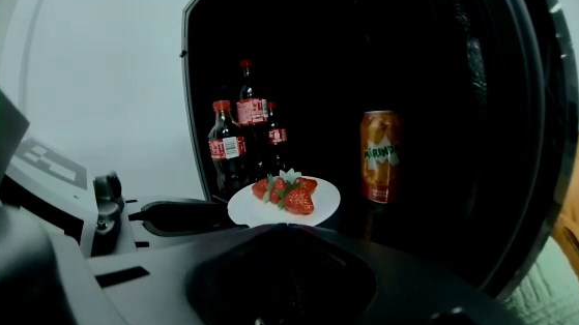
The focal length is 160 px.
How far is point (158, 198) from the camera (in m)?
0.455
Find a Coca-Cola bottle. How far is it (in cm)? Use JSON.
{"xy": [227, 145], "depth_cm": 22.8}
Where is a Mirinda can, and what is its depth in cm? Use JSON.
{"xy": [381, 126], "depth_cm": 15.2}
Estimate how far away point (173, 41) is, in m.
0.442
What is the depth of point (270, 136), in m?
0.323
